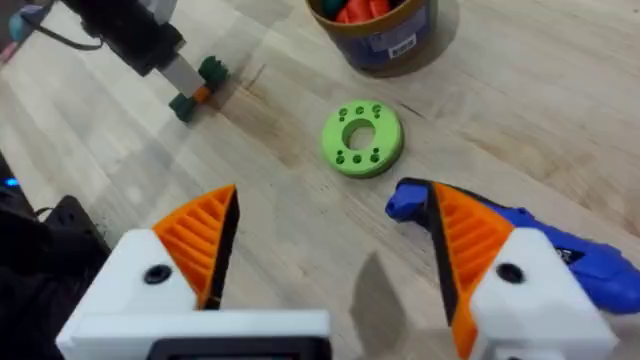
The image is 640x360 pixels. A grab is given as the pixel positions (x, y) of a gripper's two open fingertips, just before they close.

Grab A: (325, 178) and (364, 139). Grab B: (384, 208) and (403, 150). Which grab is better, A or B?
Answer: A

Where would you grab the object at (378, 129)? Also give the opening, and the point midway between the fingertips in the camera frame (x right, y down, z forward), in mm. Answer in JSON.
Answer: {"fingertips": [[364, 140], [404, 112]], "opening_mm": 53, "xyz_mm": [65, -53, 404]}

